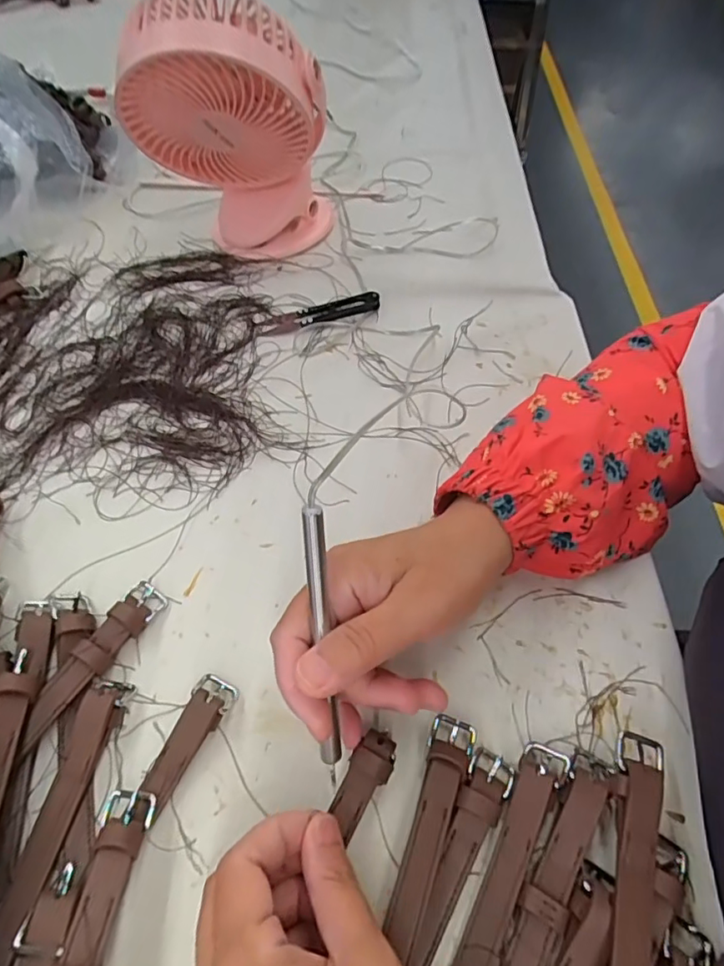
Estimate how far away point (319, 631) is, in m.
0.236
